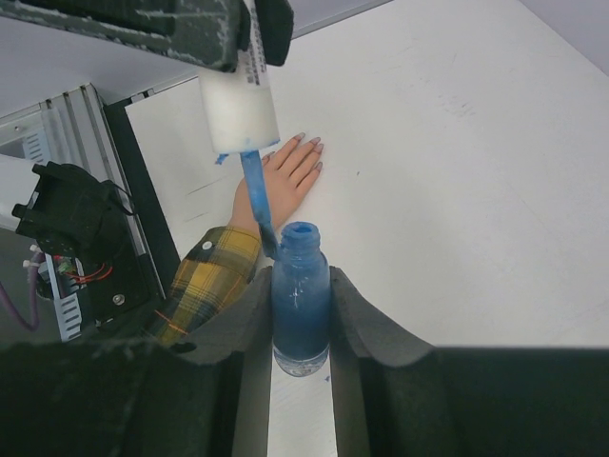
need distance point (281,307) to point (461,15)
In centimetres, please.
72.2 cm.
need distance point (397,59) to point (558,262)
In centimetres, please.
39.3 cm.
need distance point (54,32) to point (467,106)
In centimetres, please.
62.6 cm.
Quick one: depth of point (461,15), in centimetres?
64.5 cm.
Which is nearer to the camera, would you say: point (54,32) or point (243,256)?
Point (243,256).
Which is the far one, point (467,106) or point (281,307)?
Point (467,106).
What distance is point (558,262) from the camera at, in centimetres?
45.7 cm.
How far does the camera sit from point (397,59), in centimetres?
61.1 cm.
